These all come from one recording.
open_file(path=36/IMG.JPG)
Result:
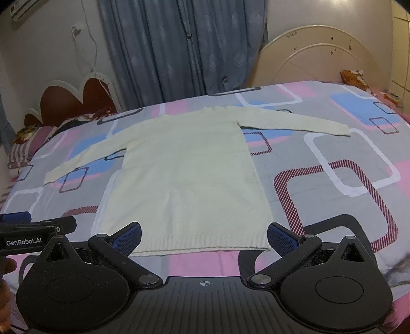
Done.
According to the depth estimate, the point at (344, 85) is 70.1 centimeters from the camera.
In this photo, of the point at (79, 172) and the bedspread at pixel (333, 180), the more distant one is the point at (79, 172).
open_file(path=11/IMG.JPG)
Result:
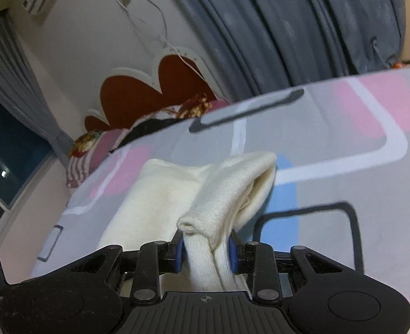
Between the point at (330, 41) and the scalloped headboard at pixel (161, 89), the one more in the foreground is the point at (330, 41).
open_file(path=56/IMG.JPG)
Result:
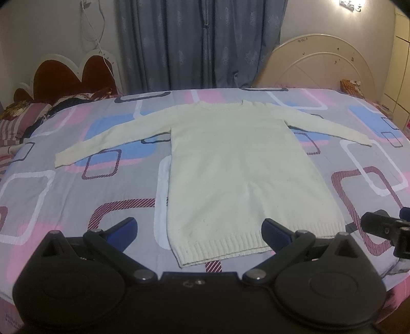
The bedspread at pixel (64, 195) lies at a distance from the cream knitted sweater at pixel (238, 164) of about 41.7 centimeters.
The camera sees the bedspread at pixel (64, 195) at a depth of 36.6 centimeters.
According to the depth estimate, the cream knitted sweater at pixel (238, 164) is 43.2 centimeters from the camera.
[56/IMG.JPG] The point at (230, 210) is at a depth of 35.0 centimeters.
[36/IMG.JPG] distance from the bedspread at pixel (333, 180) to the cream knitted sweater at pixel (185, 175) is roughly 36.0 centimeters
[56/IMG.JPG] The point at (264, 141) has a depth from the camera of 49.0 centimeters.
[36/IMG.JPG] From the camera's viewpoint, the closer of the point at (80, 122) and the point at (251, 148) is the point at (251, 148).
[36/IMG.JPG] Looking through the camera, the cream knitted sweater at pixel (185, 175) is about 45.6 centimeters away.
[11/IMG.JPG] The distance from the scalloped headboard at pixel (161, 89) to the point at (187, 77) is 21.1 centimeters.
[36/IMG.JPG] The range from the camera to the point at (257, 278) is 5.7 centimeters.
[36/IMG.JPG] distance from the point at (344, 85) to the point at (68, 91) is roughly 220.7 centimeters
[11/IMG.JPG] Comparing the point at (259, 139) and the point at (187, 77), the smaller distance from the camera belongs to the point at (259, 139).
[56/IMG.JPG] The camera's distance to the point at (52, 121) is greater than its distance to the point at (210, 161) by 17.0 centimeters.
